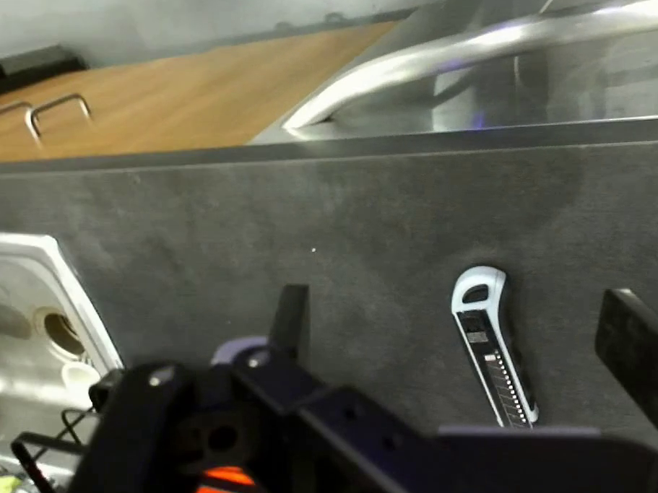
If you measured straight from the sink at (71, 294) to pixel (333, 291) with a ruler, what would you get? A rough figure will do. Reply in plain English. Best guess: 28 centimetres.
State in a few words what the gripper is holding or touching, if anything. nothing
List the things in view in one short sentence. In view are a utility knife on a dark countertop, part of a metal sink, a wooden cabinet front with a metal handle, a steel appliance front with a large bar handle, and the black gripper.
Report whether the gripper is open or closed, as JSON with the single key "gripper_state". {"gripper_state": "open"}
